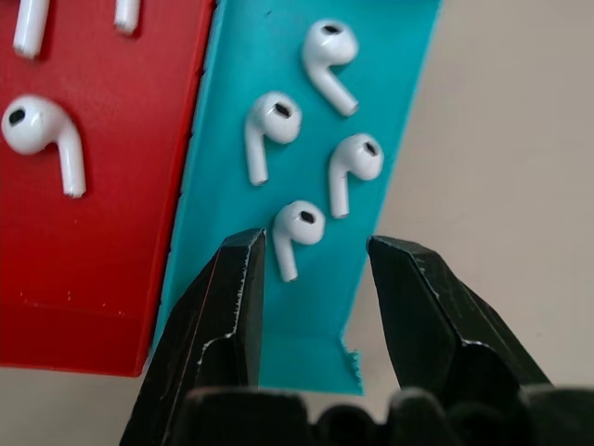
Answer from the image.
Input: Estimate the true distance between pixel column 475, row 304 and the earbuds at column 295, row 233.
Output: Approximately 6.8 cm
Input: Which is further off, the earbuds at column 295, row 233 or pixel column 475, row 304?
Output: The earbuds at column 295, row 233
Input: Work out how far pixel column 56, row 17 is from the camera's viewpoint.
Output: Approximately 10.7 cm
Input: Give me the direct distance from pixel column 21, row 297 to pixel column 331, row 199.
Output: Approximately 11.1 cm
